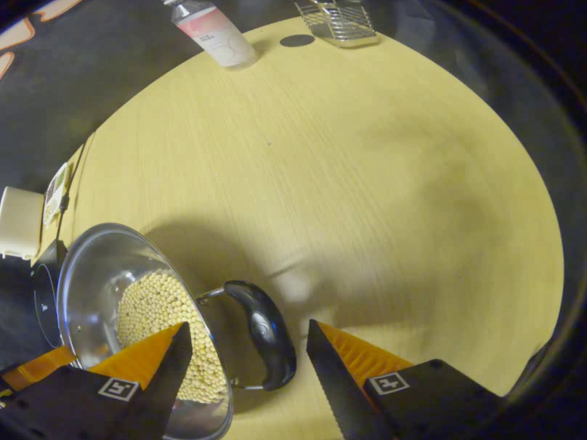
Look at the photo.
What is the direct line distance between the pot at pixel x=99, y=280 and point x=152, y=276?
~8.3 cm.
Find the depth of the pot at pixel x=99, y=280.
~20.4 cm.
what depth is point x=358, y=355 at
~9.6 cm.
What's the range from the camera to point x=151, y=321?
~20.3 cm.
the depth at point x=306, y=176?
~20.0 cm.
